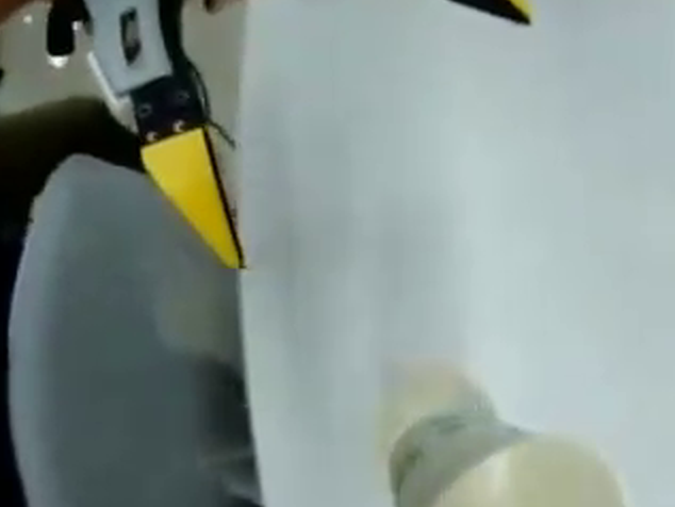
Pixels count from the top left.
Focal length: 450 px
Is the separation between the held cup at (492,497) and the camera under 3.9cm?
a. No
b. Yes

a

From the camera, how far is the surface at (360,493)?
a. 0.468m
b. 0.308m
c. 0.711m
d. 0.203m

b

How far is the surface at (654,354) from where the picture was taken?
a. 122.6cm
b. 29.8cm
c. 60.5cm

b

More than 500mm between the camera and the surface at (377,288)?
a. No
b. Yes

a

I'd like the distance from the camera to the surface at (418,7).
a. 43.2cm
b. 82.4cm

a

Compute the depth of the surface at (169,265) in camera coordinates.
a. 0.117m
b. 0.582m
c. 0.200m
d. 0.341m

d

